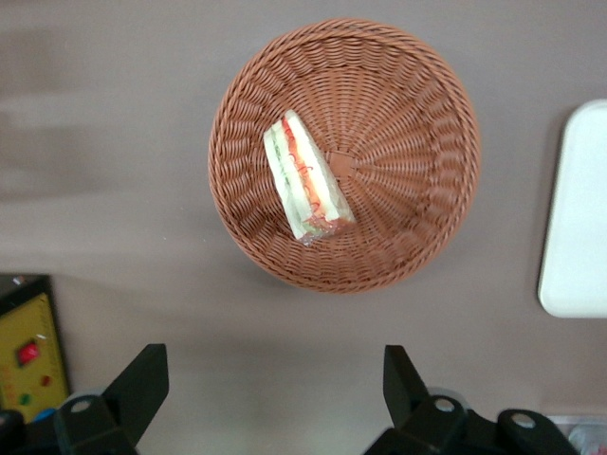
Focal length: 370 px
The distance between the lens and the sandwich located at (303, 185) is thirty-six centimetres.
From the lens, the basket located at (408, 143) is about forty-two centimetres away.
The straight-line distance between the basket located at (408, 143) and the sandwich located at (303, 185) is fifteen centimetres.
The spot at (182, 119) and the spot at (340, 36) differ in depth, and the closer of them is the spot at (340, 36).
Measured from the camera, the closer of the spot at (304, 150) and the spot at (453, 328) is the spot at (304, 150).
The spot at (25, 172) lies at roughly forty-seven centimetres from the camera.
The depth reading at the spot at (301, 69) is forty centimetres.
